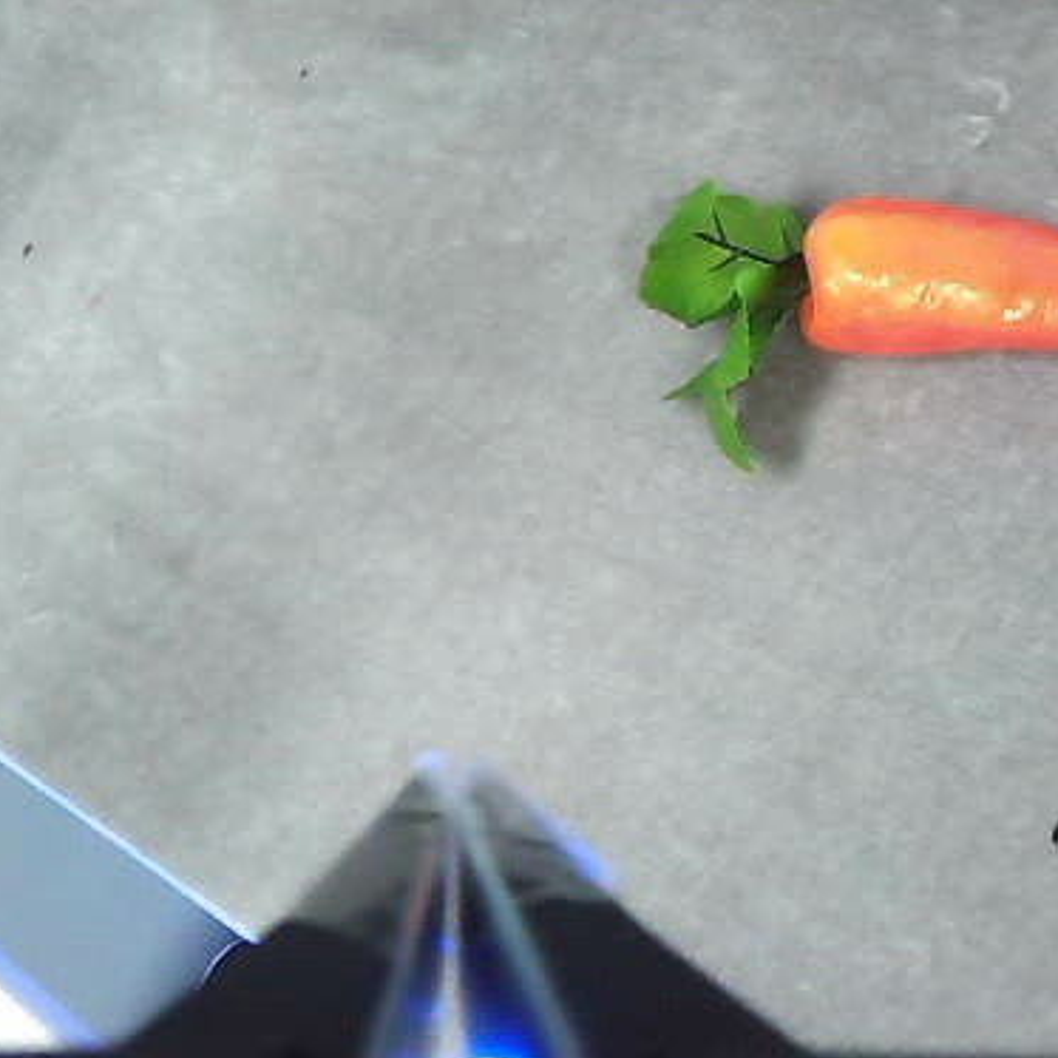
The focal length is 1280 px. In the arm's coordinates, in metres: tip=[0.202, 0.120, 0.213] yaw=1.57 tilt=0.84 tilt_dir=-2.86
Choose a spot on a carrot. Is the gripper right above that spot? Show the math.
Carrot: pixel (1056, 285)
Spot straight below the gripper: (688, 997)
Error right in the image ≈ 0.105 m
Error up in the image ≈ 0.161 m
Image right, in the arm's axes = (cos(yaw), sin(yaw)) = (cos(1.57), sin(1.57)) = (0.001, 1.000)
Image up, in the arm's axes = (-sin(yaw), cos(yaw)) = (-1.000, 0.001)
Move = error right * image right + error up * image up = 0.105 * (0.001, 1.000) + 0.161 * (-1.000, 0.001) = (-0.161, 0.105) m
Goal = tip + move = (0.202, 0.120) + (-0.161, 0.105) = (0.041, 0.225) m
Distance to move = sqrt((-0.161)^2 + 0.105^2) = 0.192 m
Lined up (within 0.02 m)? 0.192 >= 0.02, so no
